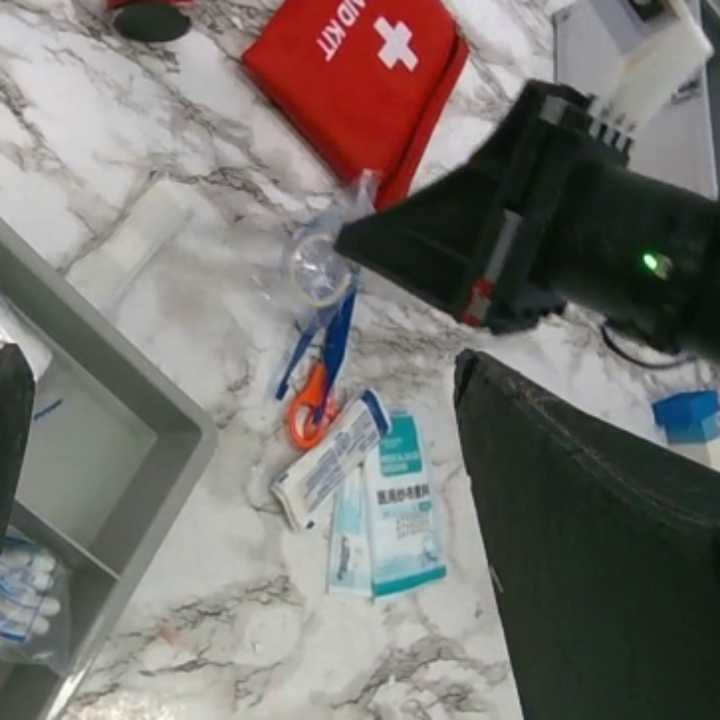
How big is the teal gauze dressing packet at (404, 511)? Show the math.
Actual size ≈ 9.4 cm
Endpoints: (398, 413), (409, 589)
Size in the image = √((409 - 398)² + (589 - 413)²) = 176 px
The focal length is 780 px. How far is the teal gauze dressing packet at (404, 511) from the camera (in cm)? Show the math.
Distance from the camera = focal length × actual size / size in the image = 780 × 9.4 / 176 = 41.7 cm
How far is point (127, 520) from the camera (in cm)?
30.6
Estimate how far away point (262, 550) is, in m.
0.366
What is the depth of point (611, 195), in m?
0.285
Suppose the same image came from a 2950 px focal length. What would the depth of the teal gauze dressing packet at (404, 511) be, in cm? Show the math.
Distance from the camera = focal length × actual size / size in the image = 2950 × 9.4 / 176 = 157.6 cm
